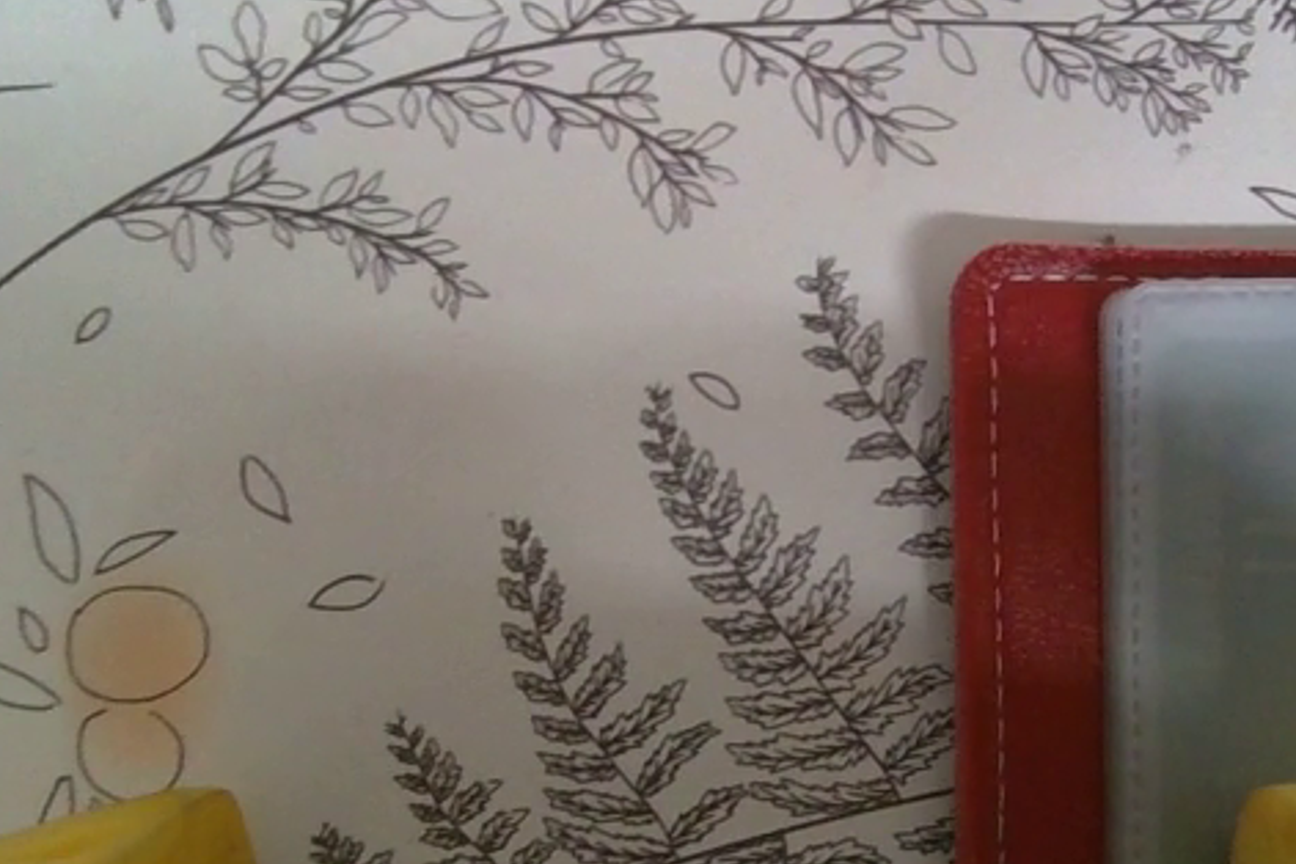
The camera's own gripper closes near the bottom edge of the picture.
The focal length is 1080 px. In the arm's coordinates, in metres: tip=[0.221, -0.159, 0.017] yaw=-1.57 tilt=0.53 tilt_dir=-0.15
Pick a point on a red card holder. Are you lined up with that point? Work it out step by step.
Red card holder: pixel (1030, 301)
Where the gripper would land: (775, 811)
Offset right in the image ≈ 0.023 m
Offset up in the image ≈ 0.046 m
Image right, in the arm's axes = (cos(yaw), sin(yaw)) = (cos(-1.57), sin(-1.57)) = (0.001, -1.000)
Image up, in the arm's axes = (-sin(yaw), cos(yaw)) = (1.000, 0.001)
Move = offset right × image right + offset up × image up = 0.023 × (0.001, -1.000) + 0.046 × (1.000, 0.001) = (0.046, -0.023) m
Target = tip + move = (0.221, -0.159) + (0.046, -0.023) = (0.267, -0.182) m
Length of the move = √(0.046² + (-0.023)²) = 0.051 m
Lined up (within 0.02 m)? 0.051 ≥ 0.02, so no
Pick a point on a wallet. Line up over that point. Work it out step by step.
Wallet: pixel (1091, 733)
Where the gripper would land: (775, 811)
Offset right in the image ≈ 0.027 m
Offset up in the image ≈ 0.008 m
Image right, in the arm's axes = (cos(yaw), sin(yaw)) = (cos(-1.57), sin(-1.57)) = (0.001, -1.000)
Image up, in the arm's axes = (-sin(yaw), cos(yaw)) = (1.000, 0.001)
Move = offset right × image right + offset up × image up = 0.027 × (0.001, -1.000) + 0.008 × (1.000, 0.001) = (0.008, -0.027) m
Target = tip + move = (0.221, -0.159) + (0.008, -0.027) = (0.229, -0.186) m
Length of the move = √(0.008² + (-0.027)²) = 0.028 m
Lined up to begin with (within 0.02 m)? 0.028 ≥ 0.02, so no
